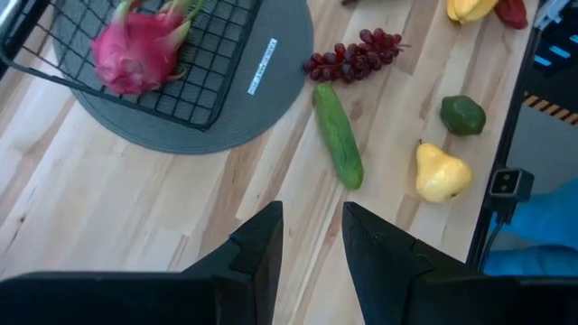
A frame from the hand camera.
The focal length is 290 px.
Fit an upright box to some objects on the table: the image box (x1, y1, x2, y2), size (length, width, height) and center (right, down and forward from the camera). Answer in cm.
1. yellow pear: [416, 143, 473, 203]; [7.8, 6.2, 7.2]; [20.4, 1.6, 42.1] cm
2. green cucumber: [313, 83, 364, 190]; [15.8, 3.9, 3.6]; [6.8, -3.7, 42.8] cm
3. green avocado: [440, 96, 486, 135]; [7.0, 4.2, 4.6]; [26.6, -7.2, 45.5] cm
4. red grape bunch: [303, 28, 404, 83]; [15.1, 6.3, 4.0]; [10.3, -15.8, 44.7] cm

